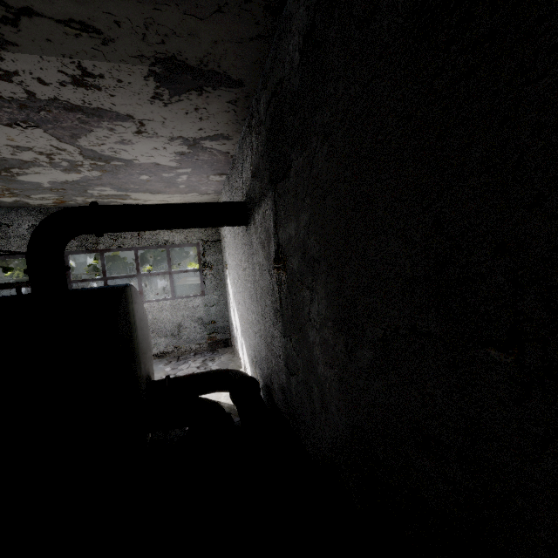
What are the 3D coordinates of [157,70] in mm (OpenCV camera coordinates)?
(-1795, -3081, 4117)

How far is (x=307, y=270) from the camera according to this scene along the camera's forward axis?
137 inches

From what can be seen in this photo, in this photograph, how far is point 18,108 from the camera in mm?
4727

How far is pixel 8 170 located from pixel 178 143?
4.72m

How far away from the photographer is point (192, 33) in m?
3.53

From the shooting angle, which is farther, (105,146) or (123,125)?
(105,146)

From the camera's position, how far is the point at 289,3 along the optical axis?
3162 millimetres

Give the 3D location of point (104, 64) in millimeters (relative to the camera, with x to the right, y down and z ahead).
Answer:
(-2449, -3011, 3908)

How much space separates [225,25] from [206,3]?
1.17 feet

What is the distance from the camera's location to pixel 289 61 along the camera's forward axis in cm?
334

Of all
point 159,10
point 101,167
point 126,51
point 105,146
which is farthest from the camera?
point 101,167

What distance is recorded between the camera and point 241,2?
317cm

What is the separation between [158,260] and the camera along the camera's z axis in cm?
4484

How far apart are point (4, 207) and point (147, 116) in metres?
9.55

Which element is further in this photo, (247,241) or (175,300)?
(175,300)

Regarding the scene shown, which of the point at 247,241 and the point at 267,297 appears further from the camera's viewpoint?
the point at 247,241

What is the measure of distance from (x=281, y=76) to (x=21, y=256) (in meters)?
12.8

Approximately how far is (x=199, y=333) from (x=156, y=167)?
7.69 meters

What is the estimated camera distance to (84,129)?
220 inches

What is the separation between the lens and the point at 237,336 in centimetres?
1102

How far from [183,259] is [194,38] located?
4481cm

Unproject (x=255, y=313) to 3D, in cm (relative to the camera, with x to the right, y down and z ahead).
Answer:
(-61, 87, 705)

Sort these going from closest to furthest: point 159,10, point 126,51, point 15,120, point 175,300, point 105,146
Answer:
1. point 159,10
2. point 126,51
3. point 15,120
4. point 105,146
5. point 175,300
